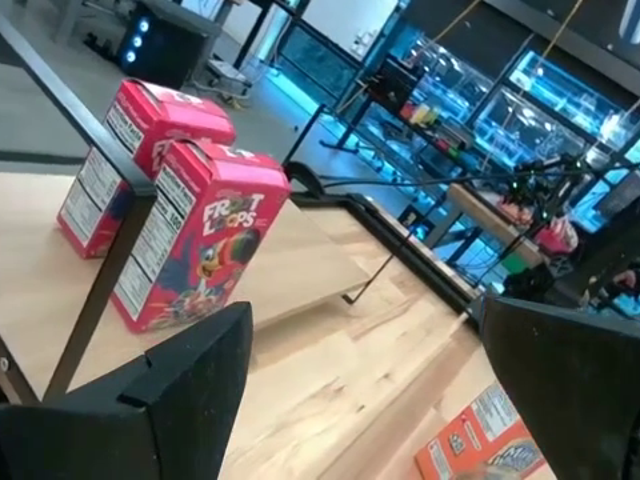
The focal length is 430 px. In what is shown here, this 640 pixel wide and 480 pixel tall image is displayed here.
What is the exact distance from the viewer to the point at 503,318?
0.303 ft

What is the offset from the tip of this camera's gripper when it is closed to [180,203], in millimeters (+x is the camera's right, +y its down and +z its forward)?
(-87, -40, 127)

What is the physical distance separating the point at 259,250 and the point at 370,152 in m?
2.150

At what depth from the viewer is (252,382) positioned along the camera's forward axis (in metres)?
0.357

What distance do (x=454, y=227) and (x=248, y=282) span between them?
4.763 feet

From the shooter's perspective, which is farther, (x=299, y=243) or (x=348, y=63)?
(x=348, y=63)

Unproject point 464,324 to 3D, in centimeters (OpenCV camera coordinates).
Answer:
(23.5, 13.7, 69.6)

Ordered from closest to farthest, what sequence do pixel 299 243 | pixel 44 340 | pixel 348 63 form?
pixel 44 340
pixel 299 243
pixel 348 63

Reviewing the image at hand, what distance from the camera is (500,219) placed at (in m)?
1.539

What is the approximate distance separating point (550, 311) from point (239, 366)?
0.066 meters

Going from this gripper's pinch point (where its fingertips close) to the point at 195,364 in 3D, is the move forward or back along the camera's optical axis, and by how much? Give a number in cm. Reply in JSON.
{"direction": "back", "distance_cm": 3.6}

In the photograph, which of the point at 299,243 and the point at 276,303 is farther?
the point at 299,243

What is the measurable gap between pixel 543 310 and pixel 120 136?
0.250 m

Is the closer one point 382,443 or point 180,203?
point 180,203

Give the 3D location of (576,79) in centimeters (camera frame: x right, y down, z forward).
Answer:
(136.6, -85.6, 226.9)

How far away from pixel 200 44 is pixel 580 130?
1.976 metres

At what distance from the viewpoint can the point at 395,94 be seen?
7.461ft

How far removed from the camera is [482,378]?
59.2 cm

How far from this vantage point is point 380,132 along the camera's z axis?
2.449 meters

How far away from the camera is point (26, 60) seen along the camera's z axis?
0.183 meters

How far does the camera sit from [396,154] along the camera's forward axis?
2450mm

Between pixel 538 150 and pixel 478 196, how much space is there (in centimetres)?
103.5

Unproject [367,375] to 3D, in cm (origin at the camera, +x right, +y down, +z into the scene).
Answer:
(5.0, 14.2, 45.1)

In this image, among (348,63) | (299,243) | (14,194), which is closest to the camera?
(14,194)

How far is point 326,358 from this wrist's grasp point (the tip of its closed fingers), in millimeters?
338

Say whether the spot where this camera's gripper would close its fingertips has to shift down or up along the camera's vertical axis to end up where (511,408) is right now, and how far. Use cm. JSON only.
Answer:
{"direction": "down", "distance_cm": 10.9}

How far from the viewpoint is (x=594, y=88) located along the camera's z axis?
2.272m
